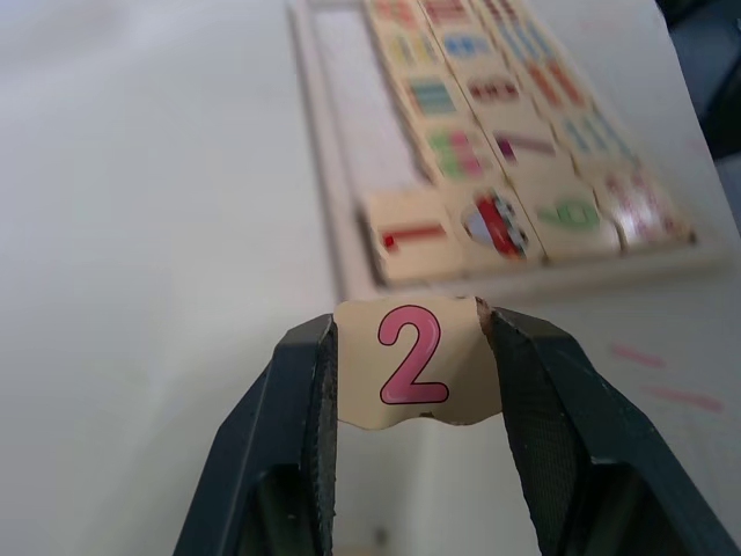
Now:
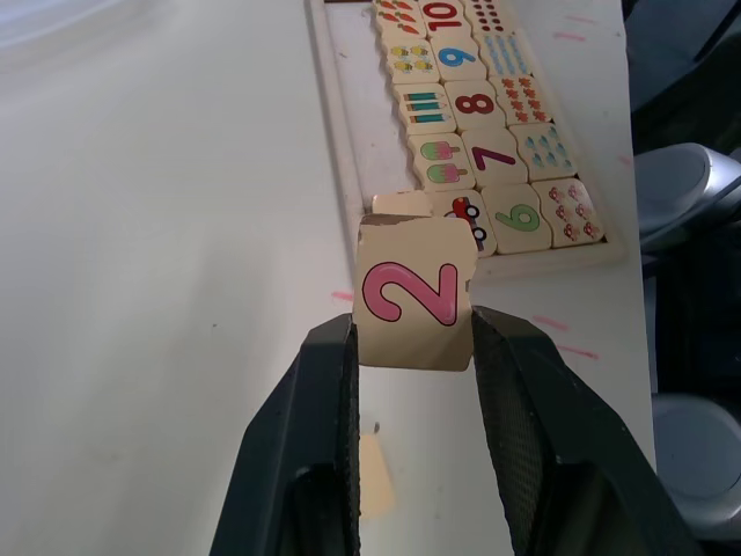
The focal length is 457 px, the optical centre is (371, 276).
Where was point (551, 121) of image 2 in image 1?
[593, 105]
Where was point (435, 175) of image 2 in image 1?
[450, 169]
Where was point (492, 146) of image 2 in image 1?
[522, 135]
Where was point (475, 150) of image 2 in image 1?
[499, 139]
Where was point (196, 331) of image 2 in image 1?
[108, 388]
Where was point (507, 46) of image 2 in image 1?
[526, 34]
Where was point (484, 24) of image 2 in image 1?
[496, 15]
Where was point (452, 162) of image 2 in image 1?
[470, 154]
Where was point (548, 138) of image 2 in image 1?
[593, 124]
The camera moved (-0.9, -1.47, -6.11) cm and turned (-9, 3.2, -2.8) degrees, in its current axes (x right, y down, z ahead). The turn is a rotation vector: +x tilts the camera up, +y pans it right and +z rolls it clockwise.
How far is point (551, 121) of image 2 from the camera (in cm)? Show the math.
Match in image 1: (593, 105)
Lens distortion: small
Without the rotation = (593, 105) rotated by (9, -3.2, 2.8) degrees = (587, 35)
Parallax in y = 35 − 121 = -86 px
Pixels from centre = 35 − 276 = -241 px
Depth = (focal length × move down − pixels from centre × move ahead) / parallax = (457 × (-1.47) − (-241) × (-6.11)) / (-86) = (-671.79 − 1472.51) / (-86) = -2144.3 / (-86) = 24.9 cm
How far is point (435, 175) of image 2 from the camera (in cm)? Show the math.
Match in image 1: (450, 169)
Lens distortion: small
Without the rotation = (450, 169) rotated by (9, -3.2, 2.8) degrees = (434, 95)
Parallax in y = 95 − 175 = -80 px
Pixels from centre = 95 − 276 = -181 px
Depth = (focal length × move down − pixels from centre × move ahead) / parallax = (457 × (-1.47) − (-181) × (-6.11)) / (-80) = (-671.79 − 1105.91) / (-80) = -1777.7 / (-80) = 22.2 cm
